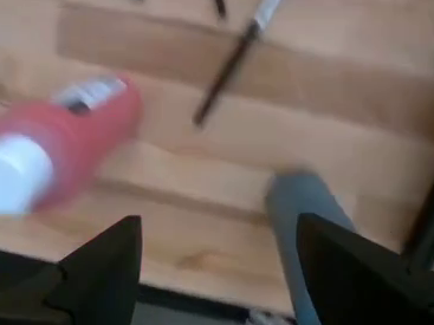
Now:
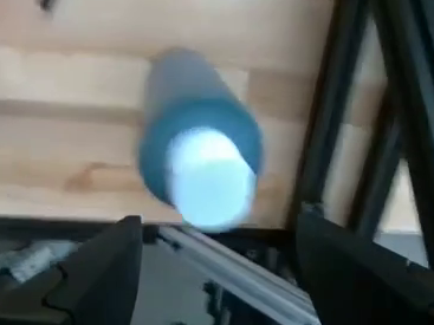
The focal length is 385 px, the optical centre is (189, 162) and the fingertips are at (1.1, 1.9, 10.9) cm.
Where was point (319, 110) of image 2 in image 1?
[420, 237]
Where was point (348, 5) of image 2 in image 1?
out of view
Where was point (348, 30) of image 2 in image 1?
out of view
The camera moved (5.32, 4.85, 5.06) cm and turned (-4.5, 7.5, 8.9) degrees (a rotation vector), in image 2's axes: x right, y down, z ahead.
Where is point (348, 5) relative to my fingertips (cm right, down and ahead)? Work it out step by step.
Match in image 1: out of view, so can't triangulate
Depth: about 25.2 cm
Right of the camera: about 10.5 cm
Down from the camera: about -10.4 cm
From the fingertips = (right, down, depth) - fingertips = (10.5, -10.4, 25.2) - (1.1, 1.9, 10.9) = (9.4, -12.3, 14.3) cm
Between the fingers? no
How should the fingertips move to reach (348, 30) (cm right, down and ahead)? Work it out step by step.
Match in image 1: out of view, so can't triangulate
Depth: about 25.7 cm
Right of the camera = (x - centre x) * depth / focal length = (348 - 189) * 25.7 / 385 = 10.6 cm
Down from the camera = (y - centre y) * depth / focal length = (30 - 162) * 25.7 / 385 = -8.8 cm
From the fingertips = (right, down, depth) - fingertips = (10.6, -8.8, 25.7) - (1.1, 1.9, 10.9) = (9.5, -10.7, 14.8) cm
Between the fingers? no
